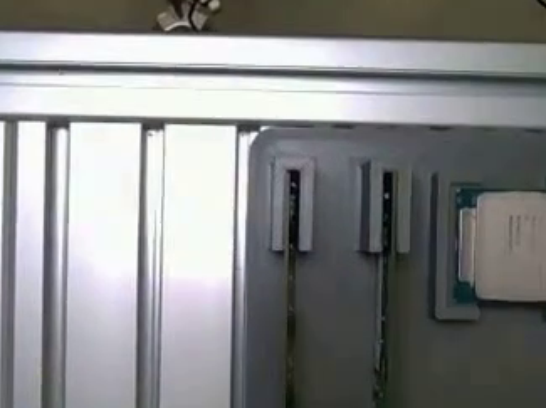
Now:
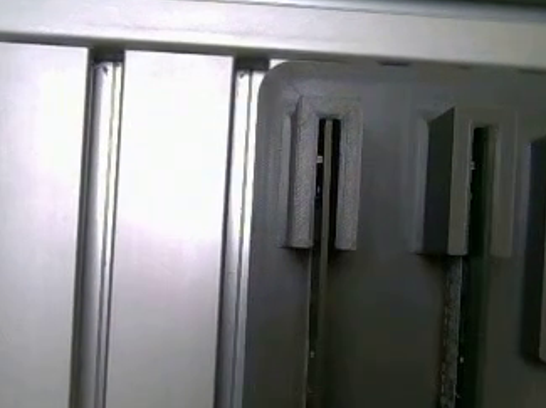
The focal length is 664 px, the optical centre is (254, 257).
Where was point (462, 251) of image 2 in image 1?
[378, 250]
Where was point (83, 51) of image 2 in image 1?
[137, 125]
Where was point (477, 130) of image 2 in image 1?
[387, 174]
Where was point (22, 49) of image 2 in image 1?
[98, 126]
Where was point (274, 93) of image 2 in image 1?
[261, 150]
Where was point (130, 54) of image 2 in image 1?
[168, 127]
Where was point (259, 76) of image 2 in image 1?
[253, 137]
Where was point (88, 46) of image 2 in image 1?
[141, 122]
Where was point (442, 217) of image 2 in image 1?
[369, 230]
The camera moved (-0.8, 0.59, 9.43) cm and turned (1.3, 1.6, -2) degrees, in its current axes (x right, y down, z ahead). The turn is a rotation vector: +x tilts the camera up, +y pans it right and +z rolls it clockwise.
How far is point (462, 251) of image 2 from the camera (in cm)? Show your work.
Same point in image 1: (378, 250)
Lens distortion: small
With the camera's turn undone = (378, 250) rotated by (-1.3, -1.6, 2) degrees = (359, 269)
Shift in x = 359 - 462 = -103 px
Pixels from centre = 359 - 254 = 105 px
Depth = (focal length * move right - pixels from centre * move ahead) / shift = (664 * (-0.8) - 105 * 9.43) / (-103) = (-531.2 - 990.15) / (-103) = -1521.35 / (-103) = 14.8 cm
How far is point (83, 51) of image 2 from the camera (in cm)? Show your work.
Same point in image 1: (137, 125)
Lens distortion: small
With the camera's turn undone = (137, 125) rotated by (-1.3, -1.6, 2) degrees = (123, 136)
Shift in y = 136 - 51 = 85 px
Pixels from centre = 136 - 257 = -121 px
Depth = (focal length * move down - pixels from centre * move ahead) / shift = (664 * 0.59 - (-121) * 9.43) / 85 = (391.76 - (-1141.03)) / 85 = 1532.79 / 85 = 18.0 cm
